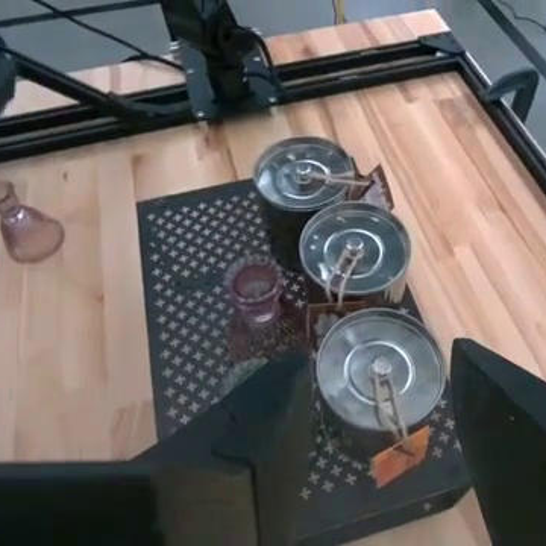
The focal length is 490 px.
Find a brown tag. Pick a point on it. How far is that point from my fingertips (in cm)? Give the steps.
Where the fingertips would meet: pixel (388, 359), depth ~ 10.9 cm
Brown tag: pixel (402, 455), depth ~ 27.9 cm
Ahead = object depth - fingertip depth = 27.9 - 10.9 = 17.0 cm
Right of the fingertips ~ 2.5 cm
Down from the fingertips ~ 8.4 cm
Distance = sqrt(ahead**2 + right**2 + down**2) = sqrt(17.0**2 + 2.5**2 + 8.4**2) = 19.1 cm
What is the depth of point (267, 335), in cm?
35.9
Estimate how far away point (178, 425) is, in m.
0.35
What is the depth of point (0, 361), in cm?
52.8
